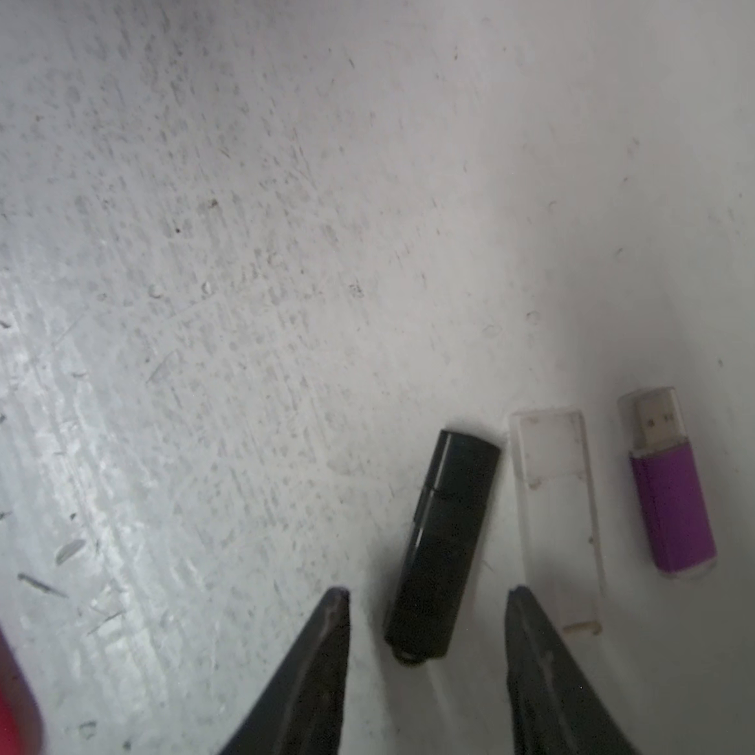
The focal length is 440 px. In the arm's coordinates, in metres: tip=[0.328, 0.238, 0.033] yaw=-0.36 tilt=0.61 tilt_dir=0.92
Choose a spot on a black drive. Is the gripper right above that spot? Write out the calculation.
Black drive: at (443, 545)
Spot straight below the gripper: (420, 591)
Offset right in the image ≈ 0.005 m
Offset up in the image ≈ 0.010 m
Image right, in the arm's axes = (cos(yaw), sin(yaw)) = (cos(-0.36), sin(-0.36)) = (0.936, -0.352)
Image up, in the arm's axes = (-sin(yaw), cos(yaw)) = (0.352, 0.936)
Move = offset right · image right + offset up · image up = 0.005 · (0.936, -0.352) + 0.010 · (0.352, 0.936) = (0.008, 0.008) m
Goal = tip + move = (0.328, 0.238) + (0.008, 0.008) = (0.336, 0.246) m
Distance to move = √(0.008² + 0.008²) = 0.011 m
Lined up (within 0.02 m)? 0.011 < 0.02, so yes
